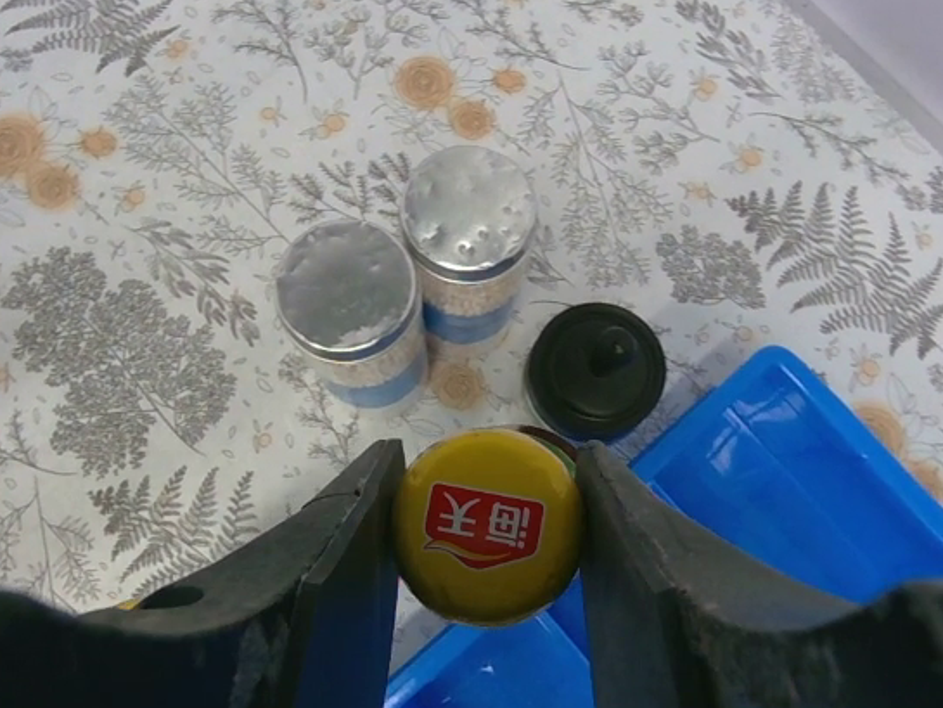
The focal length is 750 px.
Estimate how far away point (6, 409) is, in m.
0.423
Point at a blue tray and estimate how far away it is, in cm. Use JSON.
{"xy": [769, 463], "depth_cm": 43.5}
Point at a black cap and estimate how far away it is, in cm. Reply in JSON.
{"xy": [596, 362], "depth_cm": 32.4}
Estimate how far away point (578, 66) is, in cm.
50.1
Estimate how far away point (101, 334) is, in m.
0.437
